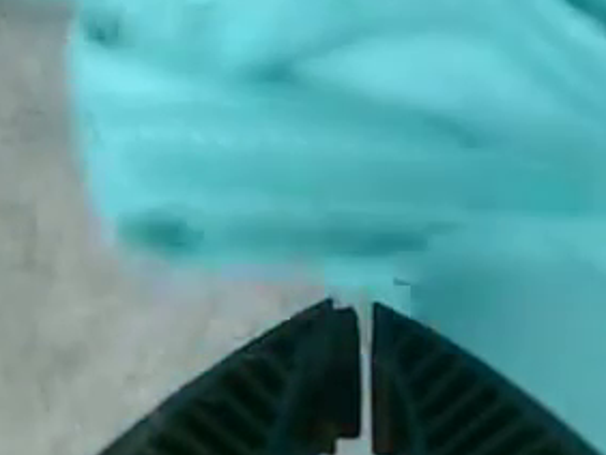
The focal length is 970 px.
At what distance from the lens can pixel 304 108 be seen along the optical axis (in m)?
0.15

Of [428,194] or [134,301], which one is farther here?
[134,301]

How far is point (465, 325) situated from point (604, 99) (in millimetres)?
46

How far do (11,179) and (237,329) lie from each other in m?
0.05

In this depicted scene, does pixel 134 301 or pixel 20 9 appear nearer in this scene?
pixel 20 9

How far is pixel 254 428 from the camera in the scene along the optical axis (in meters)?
0.11

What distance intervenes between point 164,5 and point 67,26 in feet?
0.06

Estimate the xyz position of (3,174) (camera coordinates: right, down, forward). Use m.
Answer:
(-0.049, -0.009, 0.169)

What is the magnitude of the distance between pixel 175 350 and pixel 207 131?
51 millimetres

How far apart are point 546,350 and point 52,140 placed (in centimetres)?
8.8

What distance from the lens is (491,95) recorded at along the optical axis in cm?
14.0

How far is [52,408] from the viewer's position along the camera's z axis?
0.20m

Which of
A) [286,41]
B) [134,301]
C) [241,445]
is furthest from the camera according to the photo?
[134,301]

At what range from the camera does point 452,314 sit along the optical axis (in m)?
0.16

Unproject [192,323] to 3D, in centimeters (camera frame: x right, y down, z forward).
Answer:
(-2.0, 1.7, 17.8)

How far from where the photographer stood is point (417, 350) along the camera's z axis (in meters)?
0.12

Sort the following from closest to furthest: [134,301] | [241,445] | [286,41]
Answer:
[241,445] → [286,41] → [134,301]

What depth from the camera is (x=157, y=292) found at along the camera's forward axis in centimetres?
17.6

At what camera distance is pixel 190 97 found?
146mm

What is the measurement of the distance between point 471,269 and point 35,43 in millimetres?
76

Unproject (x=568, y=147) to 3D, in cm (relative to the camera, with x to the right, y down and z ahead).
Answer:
(4.0, -1.2, 14.2)

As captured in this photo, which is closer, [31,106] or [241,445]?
[241,445]

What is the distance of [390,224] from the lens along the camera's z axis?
153mm
